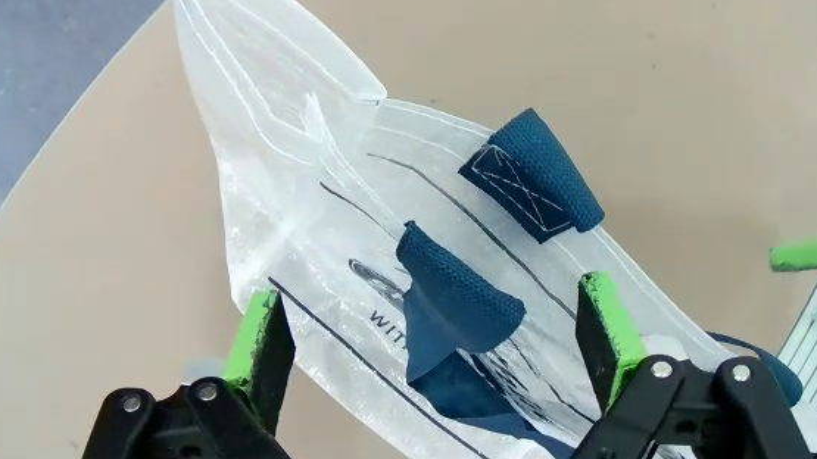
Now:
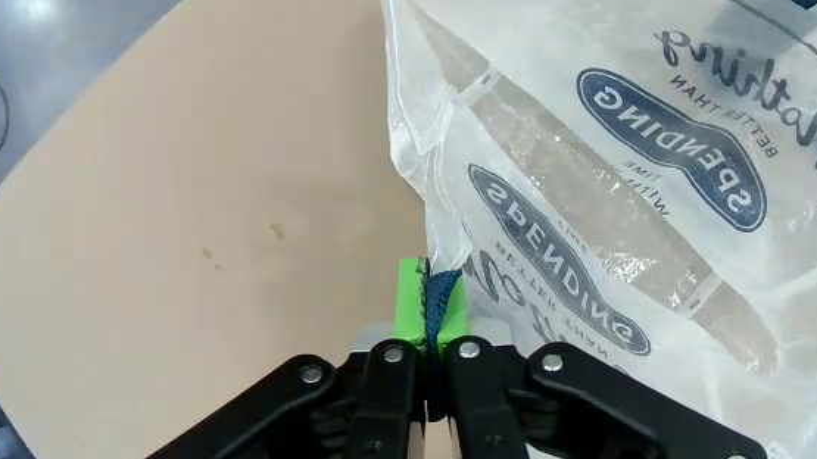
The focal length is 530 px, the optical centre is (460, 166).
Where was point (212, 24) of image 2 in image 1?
[20, 250]
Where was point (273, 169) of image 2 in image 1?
[102, 383]
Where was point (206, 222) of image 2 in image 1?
[67, 431]
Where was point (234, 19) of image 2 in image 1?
[36, 244]
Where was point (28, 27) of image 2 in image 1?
out of view
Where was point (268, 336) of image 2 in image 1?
out of view
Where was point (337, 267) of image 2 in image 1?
hidden
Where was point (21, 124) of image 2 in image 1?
out of view
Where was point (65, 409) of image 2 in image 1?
out of view
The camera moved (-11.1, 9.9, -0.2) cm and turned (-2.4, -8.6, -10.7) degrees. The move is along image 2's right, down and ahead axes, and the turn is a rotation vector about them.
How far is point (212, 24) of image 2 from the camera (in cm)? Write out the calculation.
In image 1: (20, 250)
Lens distortion: too large to triangulate
Estimated depth ≈ 36.4 cm
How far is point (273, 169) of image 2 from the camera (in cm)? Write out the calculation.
In image 1: (102, 383)
Lens distortion: too large to triangulate
Estimated depth ≈ 36.2 cm
